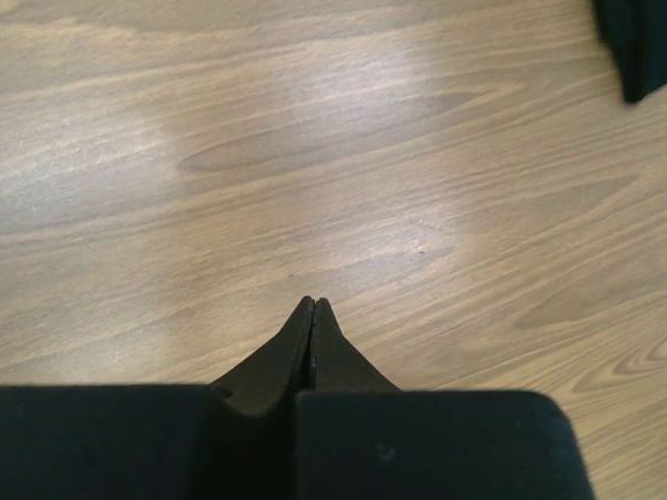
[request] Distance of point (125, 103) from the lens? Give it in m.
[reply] 0.196 metres.
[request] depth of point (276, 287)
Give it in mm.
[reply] 235 millimetres.
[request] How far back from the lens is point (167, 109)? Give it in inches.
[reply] 7.9 inches.
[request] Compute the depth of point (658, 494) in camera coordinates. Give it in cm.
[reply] 36.8 centimetres.
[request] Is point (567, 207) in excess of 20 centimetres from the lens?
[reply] Yes.
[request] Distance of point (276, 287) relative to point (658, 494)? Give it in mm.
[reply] 371 millimetres.
